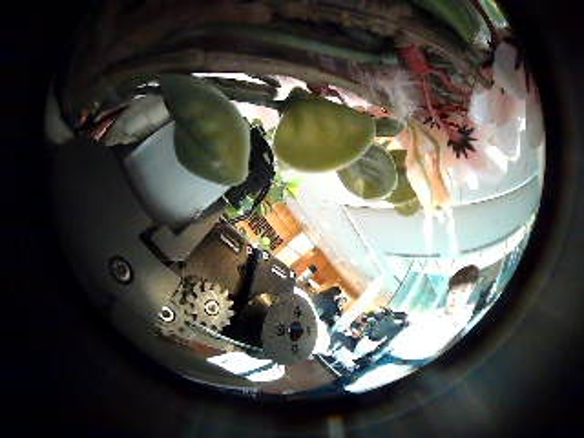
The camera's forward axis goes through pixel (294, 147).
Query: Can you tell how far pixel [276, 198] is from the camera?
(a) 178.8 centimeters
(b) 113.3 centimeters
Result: a
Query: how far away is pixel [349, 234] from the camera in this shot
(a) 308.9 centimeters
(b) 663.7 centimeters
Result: a
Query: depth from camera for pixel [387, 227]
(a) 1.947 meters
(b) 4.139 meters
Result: a
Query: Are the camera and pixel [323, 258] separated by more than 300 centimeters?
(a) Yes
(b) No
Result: a
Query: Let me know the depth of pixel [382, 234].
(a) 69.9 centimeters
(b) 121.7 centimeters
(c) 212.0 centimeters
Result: c
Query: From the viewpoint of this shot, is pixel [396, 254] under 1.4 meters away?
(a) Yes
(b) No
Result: b
